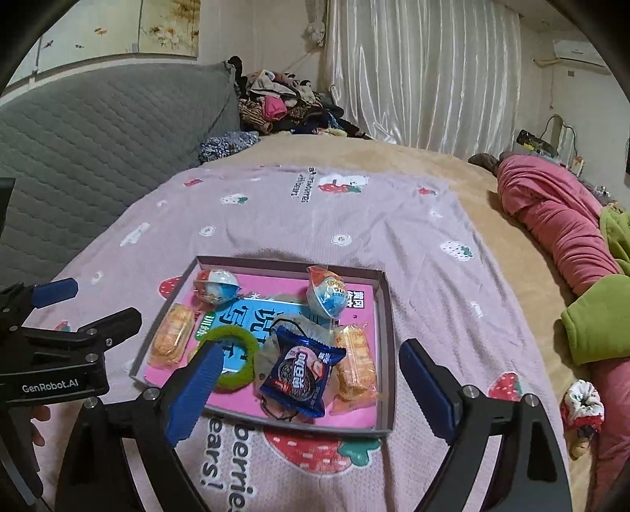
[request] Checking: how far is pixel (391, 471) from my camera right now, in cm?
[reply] 16.7
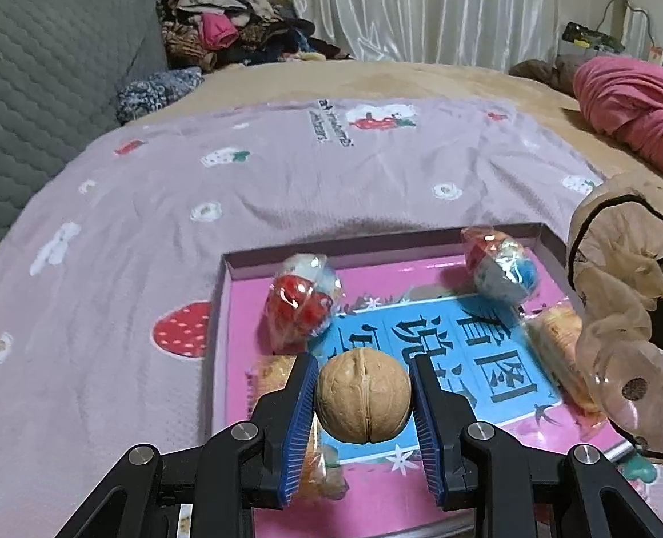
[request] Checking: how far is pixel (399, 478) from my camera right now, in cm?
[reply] 17.3
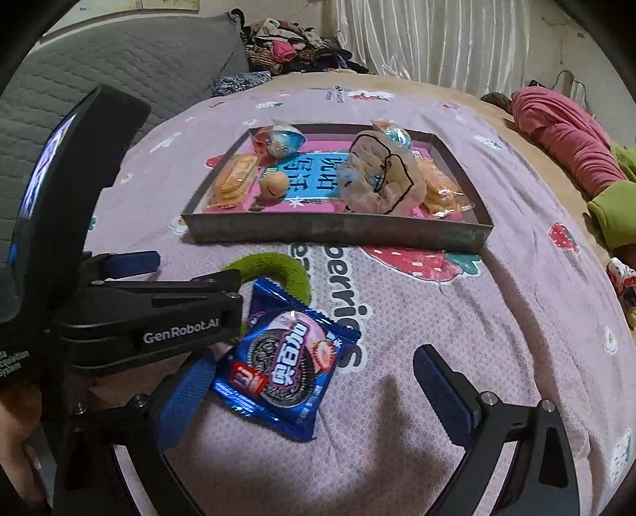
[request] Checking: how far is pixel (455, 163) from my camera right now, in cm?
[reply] 25.4
